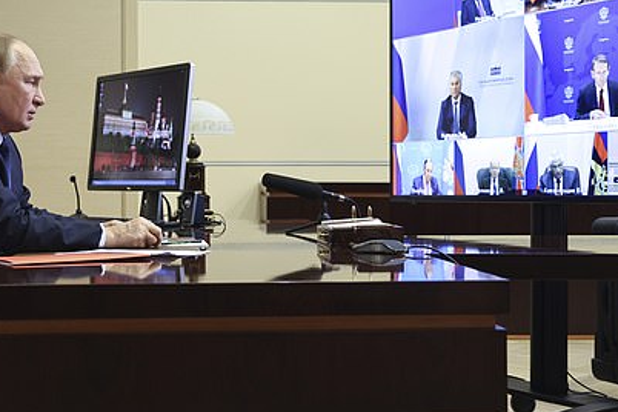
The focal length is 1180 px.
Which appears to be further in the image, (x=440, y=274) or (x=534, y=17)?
(x=534, y=17)

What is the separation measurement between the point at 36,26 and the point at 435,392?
4.72 metres

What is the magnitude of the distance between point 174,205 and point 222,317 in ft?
13.8

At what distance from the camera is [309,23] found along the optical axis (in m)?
6.08

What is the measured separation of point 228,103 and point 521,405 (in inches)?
98.8

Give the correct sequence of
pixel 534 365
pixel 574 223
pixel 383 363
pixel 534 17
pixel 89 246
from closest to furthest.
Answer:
pixel 383 363
pixel 89 246
pixel 534 17
pixel 534 365
pixel 574 223

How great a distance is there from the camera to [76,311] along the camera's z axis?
156cm

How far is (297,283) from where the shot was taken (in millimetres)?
1621

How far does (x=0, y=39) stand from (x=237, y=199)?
3.37 meters

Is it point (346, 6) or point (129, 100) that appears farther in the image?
point (346, 6)

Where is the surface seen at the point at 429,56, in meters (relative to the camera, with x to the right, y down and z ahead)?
(0.33, -0.41, 3.22)

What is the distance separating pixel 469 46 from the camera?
307cm

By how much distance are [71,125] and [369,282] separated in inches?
180

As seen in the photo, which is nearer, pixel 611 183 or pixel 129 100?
pixel 611 183

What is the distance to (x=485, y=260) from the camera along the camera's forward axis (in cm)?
224

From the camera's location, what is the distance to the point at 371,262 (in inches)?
80.6

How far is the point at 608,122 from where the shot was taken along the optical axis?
2680 millimetres

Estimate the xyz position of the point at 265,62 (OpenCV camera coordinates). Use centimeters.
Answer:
(-23, -74, 606)

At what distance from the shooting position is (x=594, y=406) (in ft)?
11.3

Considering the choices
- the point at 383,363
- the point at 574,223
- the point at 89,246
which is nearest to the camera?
the point at 383,363

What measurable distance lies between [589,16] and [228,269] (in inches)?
50.1

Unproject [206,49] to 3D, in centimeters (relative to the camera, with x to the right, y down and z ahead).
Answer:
(-52, -80, 603)

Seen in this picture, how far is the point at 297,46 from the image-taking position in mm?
6077
